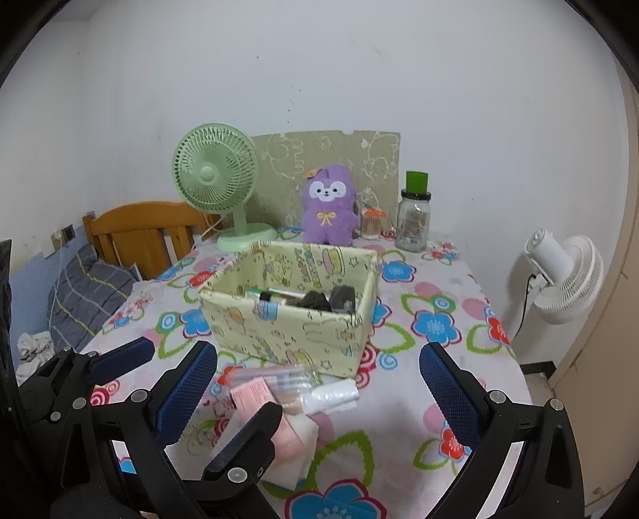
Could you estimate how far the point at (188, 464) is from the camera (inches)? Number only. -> 6.5
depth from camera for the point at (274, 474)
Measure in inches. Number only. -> 6.0
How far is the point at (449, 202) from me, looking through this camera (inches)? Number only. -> 23.7
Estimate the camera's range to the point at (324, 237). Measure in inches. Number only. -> 22.7
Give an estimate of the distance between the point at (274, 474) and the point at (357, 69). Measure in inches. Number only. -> 30.8
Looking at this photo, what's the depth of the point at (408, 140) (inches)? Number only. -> 21.6
